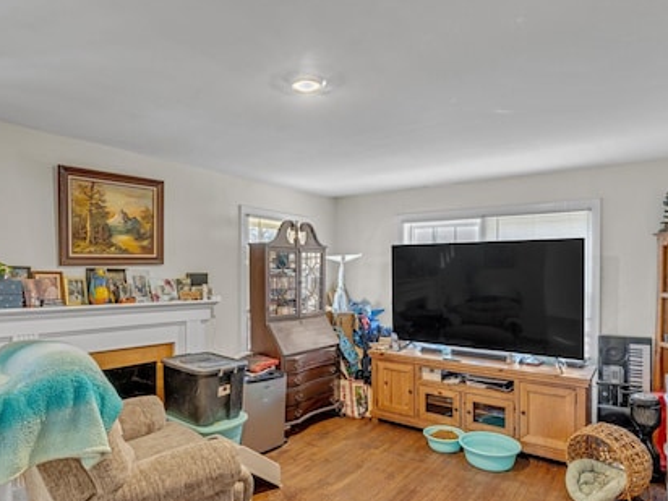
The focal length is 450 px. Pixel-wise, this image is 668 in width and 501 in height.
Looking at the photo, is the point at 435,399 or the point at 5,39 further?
the point at 435,399

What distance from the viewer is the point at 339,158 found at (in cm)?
360

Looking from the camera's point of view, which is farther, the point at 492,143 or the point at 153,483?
the point at 492,143

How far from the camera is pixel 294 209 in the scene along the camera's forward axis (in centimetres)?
497

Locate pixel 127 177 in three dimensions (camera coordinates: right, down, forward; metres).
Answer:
(-1.53, -0.53, 3.31)

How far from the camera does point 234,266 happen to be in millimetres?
4180

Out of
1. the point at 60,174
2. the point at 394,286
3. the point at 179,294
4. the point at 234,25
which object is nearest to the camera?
the point at 234,25

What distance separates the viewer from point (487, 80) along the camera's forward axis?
7.14ft

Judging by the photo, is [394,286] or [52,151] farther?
[394,286]

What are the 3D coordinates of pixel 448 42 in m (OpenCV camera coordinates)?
(0.44, -0.80, 1.82)

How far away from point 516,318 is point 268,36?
119 inches

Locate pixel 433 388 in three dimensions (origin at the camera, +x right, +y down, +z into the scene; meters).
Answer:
(0.88, 1.23, 3.98)

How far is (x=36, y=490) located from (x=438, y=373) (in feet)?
10.1

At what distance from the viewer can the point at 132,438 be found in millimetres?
2630

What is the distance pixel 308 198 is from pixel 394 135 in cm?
229

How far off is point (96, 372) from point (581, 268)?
3364mm

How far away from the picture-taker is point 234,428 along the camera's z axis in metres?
3.14

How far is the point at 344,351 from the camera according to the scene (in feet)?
15.0

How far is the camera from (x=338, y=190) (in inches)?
198

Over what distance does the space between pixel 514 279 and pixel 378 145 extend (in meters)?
1.65

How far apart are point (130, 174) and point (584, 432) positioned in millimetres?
3685

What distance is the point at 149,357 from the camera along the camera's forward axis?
130 inches

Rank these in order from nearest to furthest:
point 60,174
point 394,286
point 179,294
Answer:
point 60,174, point 179,294, point 394,286
